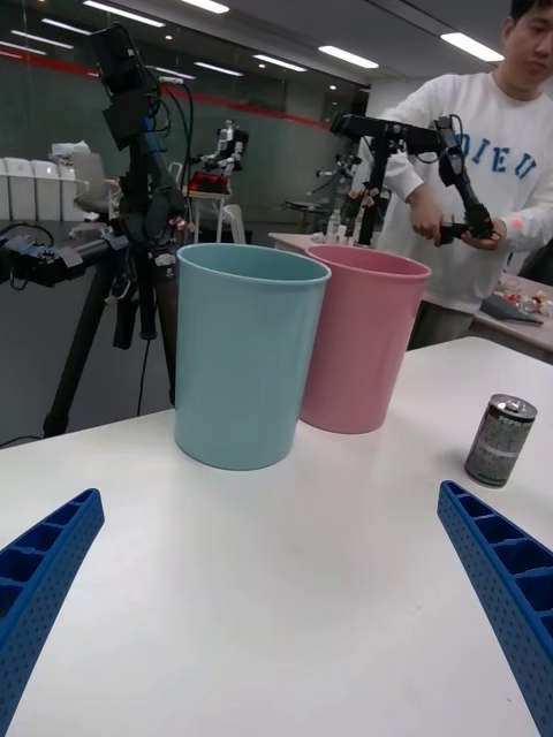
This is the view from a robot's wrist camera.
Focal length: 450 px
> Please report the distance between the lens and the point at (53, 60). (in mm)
Approximately 3881 millimetres.
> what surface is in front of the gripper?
a white tabletop
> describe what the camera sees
Two blue gripper fingers frame a white table holding a light teal bin, a pink bin and a small dark can, with a person holding a black robot arm in the room behind.
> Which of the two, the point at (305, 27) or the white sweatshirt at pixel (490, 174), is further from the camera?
The point at (305, 27).
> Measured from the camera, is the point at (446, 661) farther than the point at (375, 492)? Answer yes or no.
No.
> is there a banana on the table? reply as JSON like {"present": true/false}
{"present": false}
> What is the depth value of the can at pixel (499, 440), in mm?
Approximately 505 millimetres.
